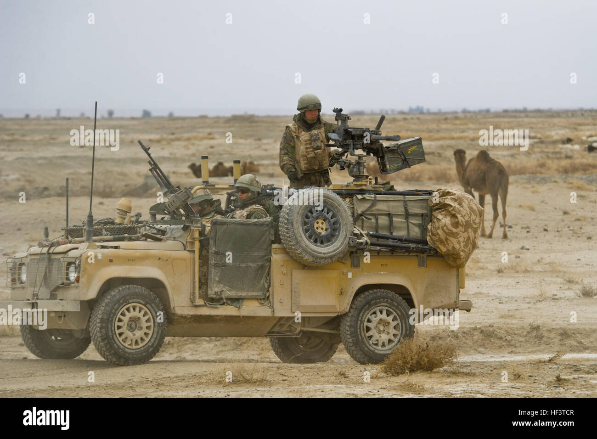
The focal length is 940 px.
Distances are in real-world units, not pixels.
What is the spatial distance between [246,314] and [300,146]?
2418mm

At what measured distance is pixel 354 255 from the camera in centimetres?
1123

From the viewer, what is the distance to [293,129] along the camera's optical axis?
12.0 metres

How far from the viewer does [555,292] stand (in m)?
17.3

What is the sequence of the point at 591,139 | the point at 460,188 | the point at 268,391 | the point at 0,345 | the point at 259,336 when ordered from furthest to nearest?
the point at 591,139
the point at 460,188
the point at 0,345
the point at 259,336
the point at 268,391

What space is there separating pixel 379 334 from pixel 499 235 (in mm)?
15268

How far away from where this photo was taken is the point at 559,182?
33531mm

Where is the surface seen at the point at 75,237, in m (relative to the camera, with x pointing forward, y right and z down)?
(11.87, -2.82, 0.22)

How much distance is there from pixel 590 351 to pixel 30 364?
747 centimetres

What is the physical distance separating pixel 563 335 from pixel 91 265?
7.23 meters

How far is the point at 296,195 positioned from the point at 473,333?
17.1 ft

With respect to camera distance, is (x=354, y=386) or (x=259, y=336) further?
(x=259, y=336)

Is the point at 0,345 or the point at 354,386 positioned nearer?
the point at 354,386

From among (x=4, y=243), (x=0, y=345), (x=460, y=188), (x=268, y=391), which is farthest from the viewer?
(x=460, y=188)

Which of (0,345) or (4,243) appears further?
(4,243)

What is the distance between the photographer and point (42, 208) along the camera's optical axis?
28.9m

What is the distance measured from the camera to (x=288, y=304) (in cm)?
1088

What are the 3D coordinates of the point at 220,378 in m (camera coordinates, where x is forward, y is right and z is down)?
(9.91, -0.83, 1.68)

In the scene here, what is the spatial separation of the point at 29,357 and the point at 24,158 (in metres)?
34.3

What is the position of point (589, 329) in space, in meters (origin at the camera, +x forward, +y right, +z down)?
(13.98, 4.33, 1.65)

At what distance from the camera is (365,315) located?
1132cm

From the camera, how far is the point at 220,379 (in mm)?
9875

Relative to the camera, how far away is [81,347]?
1188 centimetres
